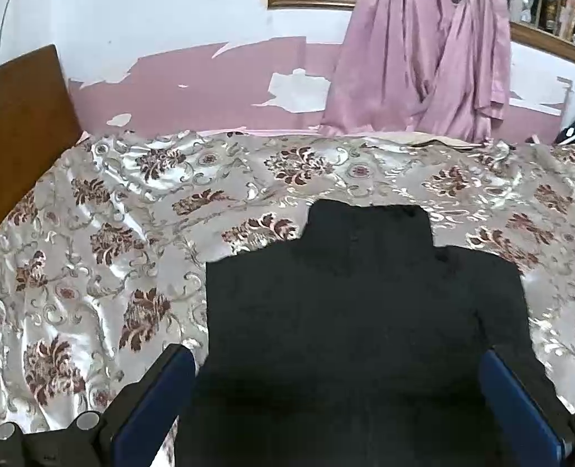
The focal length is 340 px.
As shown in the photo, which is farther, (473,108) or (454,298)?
(473,108)

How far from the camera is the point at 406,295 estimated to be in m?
0.500

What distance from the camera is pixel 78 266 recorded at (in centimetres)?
72.8

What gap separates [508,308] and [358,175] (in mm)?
565

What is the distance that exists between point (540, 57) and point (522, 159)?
43.4cm

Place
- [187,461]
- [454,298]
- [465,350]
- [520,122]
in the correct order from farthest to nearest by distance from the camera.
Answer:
[520,122]
[454,298]
[465,350]
[187,461]

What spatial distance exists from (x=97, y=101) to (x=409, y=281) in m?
1.332

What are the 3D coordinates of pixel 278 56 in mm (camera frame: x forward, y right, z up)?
(1083, -50, 611)

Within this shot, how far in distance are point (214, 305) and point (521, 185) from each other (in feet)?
3.256

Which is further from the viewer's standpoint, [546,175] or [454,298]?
[546,175]

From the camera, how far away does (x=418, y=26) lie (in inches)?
35.84

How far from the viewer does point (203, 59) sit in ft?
3.592

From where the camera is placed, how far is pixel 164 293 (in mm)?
550

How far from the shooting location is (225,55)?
1086 millimetres

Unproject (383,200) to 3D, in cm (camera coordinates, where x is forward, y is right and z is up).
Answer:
(86.0, 24.6, 8.7)

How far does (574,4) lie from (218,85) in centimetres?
144.2

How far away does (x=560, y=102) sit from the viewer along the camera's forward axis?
1.017 metres

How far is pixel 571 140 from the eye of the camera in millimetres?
1012

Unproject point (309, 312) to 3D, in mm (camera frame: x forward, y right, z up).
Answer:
(478, 30, -111)

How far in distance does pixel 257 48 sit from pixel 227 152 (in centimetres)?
41.0

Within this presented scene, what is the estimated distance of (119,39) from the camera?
1027 mm

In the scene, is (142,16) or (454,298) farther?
(142,16)

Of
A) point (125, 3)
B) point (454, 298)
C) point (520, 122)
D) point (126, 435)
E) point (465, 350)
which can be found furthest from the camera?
point (520, 122)
